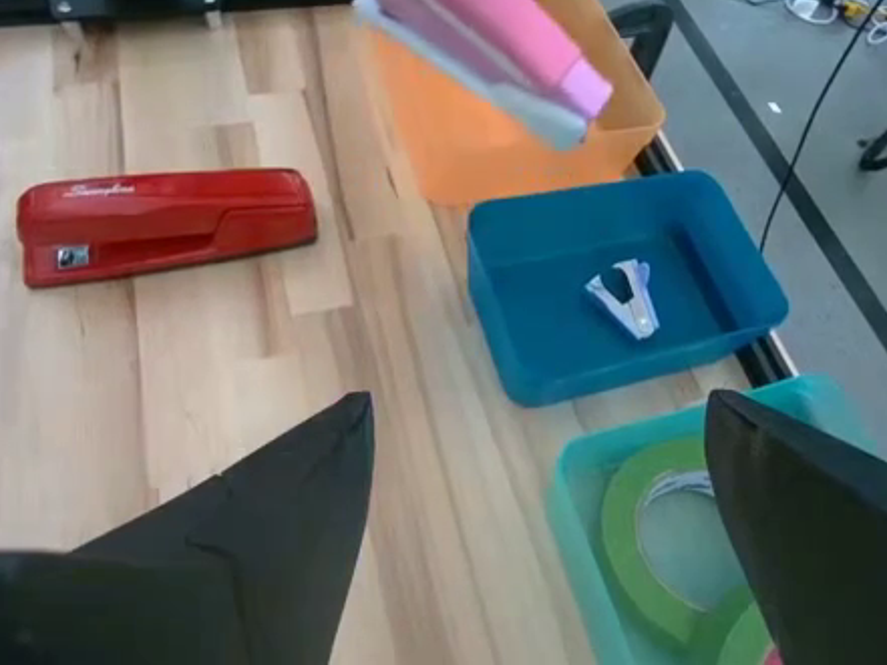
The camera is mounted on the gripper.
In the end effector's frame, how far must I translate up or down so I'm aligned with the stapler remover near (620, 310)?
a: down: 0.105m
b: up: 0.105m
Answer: a
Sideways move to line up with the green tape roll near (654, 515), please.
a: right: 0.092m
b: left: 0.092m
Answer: a
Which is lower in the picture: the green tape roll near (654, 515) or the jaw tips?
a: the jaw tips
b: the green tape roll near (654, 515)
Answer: b
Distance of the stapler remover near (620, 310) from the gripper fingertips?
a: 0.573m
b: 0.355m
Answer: b
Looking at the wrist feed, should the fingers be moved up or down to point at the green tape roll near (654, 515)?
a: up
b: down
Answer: b
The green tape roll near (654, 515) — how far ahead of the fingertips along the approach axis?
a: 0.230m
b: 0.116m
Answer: a
